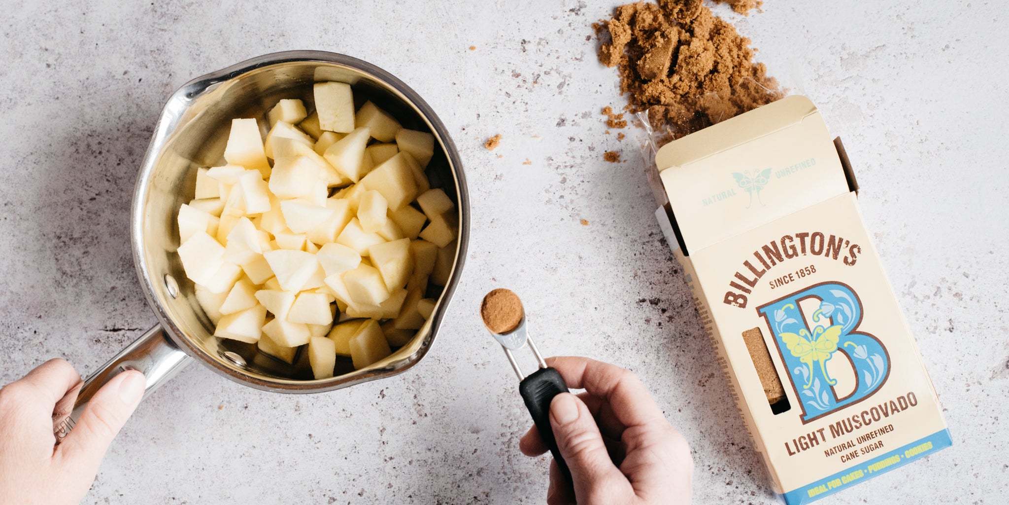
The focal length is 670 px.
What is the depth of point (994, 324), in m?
0.422
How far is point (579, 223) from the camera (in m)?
0.408
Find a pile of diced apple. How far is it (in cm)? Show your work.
Position in the image: (320, 234)
Endpoints: (237, 339), (401, 126)
Size in the image = sqrt((401 - 237)**2 + (339 - 126)**2) = 269 px
Physical size ~ 14.3 cm
Depth = focal length * physical size / size in the image = 670 * 14.3 / 269 = 35.6 cm
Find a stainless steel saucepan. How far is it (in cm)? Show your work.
Position in the image: (175, 187)
Endpoints: (63, 435), (359, 59)
Size in the image = sqrt((359 - 63)**2 + (435 - 59)**2) = 479 px
Physical size ~ 24.3 cm
Depth = focal length * physical size / size in the image = 670 * 24.3 / 479 = 34.0 cm
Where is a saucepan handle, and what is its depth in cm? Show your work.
Position in the image: (129, 358)
Endpoints: (52, 418), (175, 343)
Size in the image = sqrt((175 - 52)**2 + (418 - 343)**2) = 144 px
Physical size ~ 6.9 cm
Depth = focal length * physical size / size in the image = 670 * 6.9 / 144 = 32.1 cm
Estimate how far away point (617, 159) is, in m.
0.409
